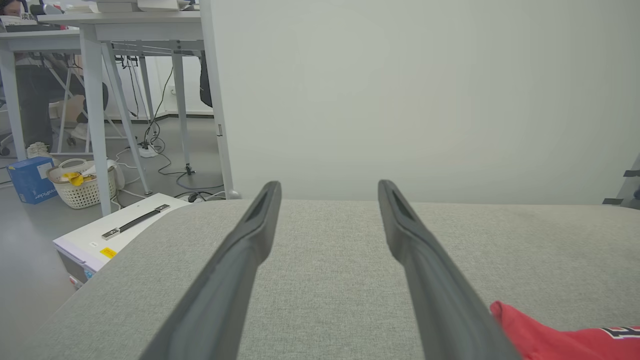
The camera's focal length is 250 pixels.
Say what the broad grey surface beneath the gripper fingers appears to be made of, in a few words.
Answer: Woven fabric
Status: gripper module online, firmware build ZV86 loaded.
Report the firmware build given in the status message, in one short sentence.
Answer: The firmware build is ZV86.
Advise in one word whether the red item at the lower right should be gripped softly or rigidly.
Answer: Softly
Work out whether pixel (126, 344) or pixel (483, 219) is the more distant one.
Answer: pixel (483, 219)
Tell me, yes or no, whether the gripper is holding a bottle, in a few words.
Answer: No, it's empty.
